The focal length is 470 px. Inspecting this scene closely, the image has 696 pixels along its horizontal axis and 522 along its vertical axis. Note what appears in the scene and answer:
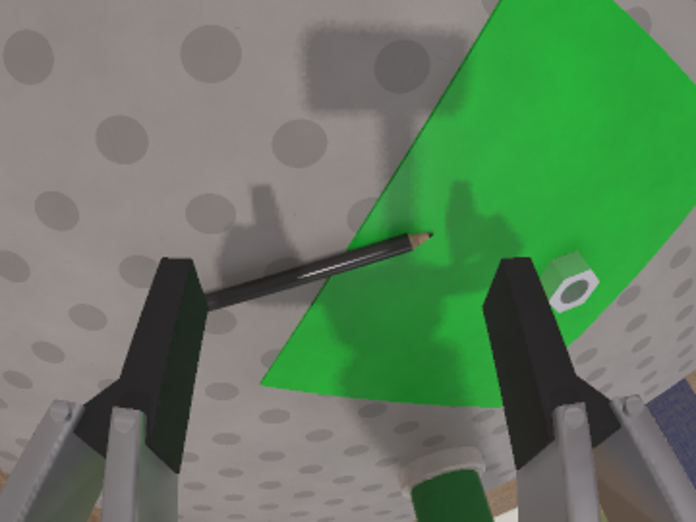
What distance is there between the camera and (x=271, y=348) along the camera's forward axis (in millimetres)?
276

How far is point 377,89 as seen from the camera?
177mm

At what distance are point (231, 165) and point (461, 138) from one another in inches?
3.90

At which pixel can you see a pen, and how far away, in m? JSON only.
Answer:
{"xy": [316, 271], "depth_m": 0.224}

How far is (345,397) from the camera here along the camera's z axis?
329 millimetres

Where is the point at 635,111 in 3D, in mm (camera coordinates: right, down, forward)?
(147, -72, 202)

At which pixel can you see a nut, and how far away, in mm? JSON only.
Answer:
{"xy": [563, 275], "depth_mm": 255}

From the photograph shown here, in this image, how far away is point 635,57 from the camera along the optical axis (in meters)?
0.180

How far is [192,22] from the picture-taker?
0.145 meters

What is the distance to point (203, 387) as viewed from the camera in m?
0.295

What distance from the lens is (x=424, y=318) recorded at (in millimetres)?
277

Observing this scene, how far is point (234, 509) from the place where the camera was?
474 millimetres

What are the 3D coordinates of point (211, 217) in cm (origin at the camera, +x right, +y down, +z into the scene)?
(-6.1, -1.9, 20.5)
